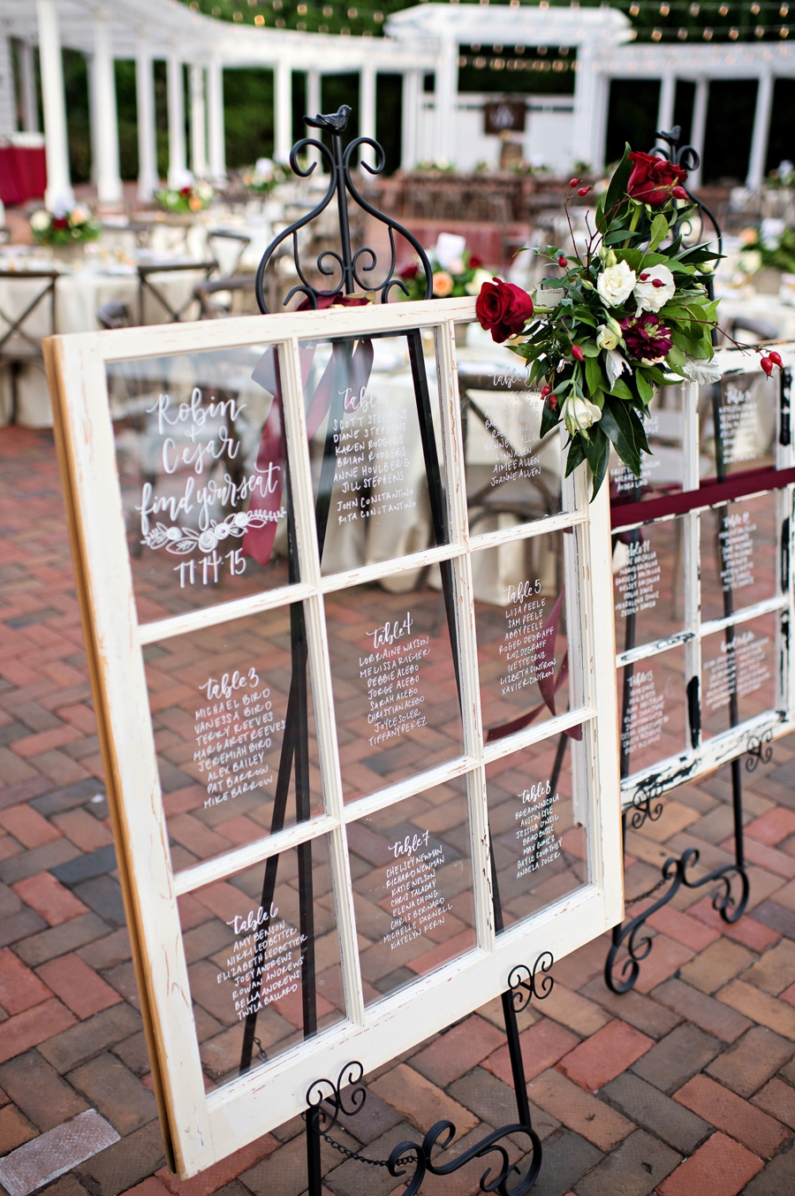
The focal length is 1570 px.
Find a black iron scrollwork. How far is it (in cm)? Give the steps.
Position in the image: (344, 257)
Edge pixels: (332, 114), (344, 293)
Size in the image = √((344 - 332)² + (293 - 114)²) = 179 px
Physical size ≈ 22.2 cm
Depth = focal length × physical size / size in the image = 1570 × 22.2 / 179 = 194.7 cm
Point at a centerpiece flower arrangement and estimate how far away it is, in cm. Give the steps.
Position in the image: (616, 316)
Edge pixels: (568, 474), (662, 158)
Size in the image = √((662 - 568)² + (474 - 158)²) = 330 px
Physical size ≈ 40.9 cm
Depth = focal length × physical size / size in the image = 1570 × 40.9 / 330 = 194.6 cm
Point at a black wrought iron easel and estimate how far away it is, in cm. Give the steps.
Position in the image: (693, 717)
Edge pixels: (633, 986), (693, 148)
Size in the image = √((693 - 633)² + (986 - 148)²) = 840 px
Physical size ≈ 138.2 cm
Depth = focal length × physical size / size in the image = 1570 × 138.2 / 840 = 258.3 cm
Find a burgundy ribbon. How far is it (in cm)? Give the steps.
Position in the image: (276, 436)
Edge pixels: (243, 551), (334, 345)
Size in the image = √((334 - 243)² + (551 - 345)²) = 225 px
Physical size ≈ 25.4 cm
Depth = focal length × physical size / size in the image = 1570 × 25.4 / 225 = 177.2 cm
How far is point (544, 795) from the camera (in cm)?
215.0
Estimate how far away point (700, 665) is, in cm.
244.9
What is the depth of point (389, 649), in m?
1.928
